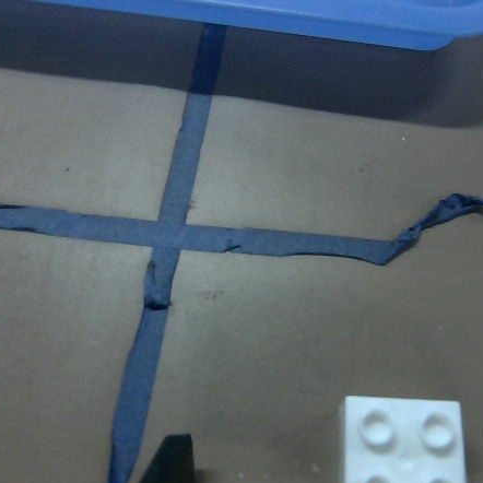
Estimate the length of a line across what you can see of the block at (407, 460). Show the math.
Physical size ≈ 3.3 cm
Opposite edges: (341, 460), (463, 460)
Apparent size = 463 - 341 = 122 px
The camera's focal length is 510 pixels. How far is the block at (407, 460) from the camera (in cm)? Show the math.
Distance from the camera = focal length · physical size / apparent size = 510 · 3.3 / 122 = 13.8 cm
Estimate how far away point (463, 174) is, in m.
0.196
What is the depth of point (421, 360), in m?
0.167
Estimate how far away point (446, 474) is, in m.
0.134
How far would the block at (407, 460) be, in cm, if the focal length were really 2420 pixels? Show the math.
Distance from the camera = focal length · physical size / apparent size = 2420 · 3.3 / 122 = 65.5 cm
